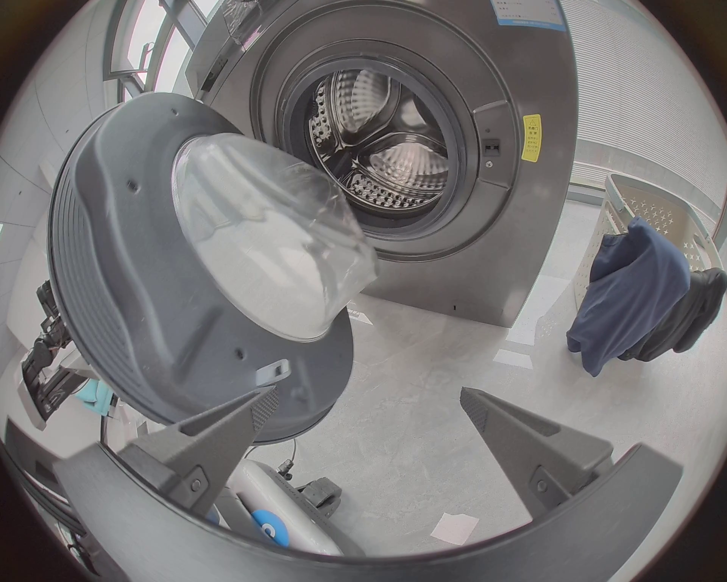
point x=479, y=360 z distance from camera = 18 in
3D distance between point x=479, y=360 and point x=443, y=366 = 4 in
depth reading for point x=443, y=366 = 19 in
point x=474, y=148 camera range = 7 in
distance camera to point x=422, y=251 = 15 in
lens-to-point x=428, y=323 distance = 23 in
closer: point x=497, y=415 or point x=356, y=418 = point x=497, y=415
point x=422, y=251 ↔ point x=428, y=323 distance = 11 in
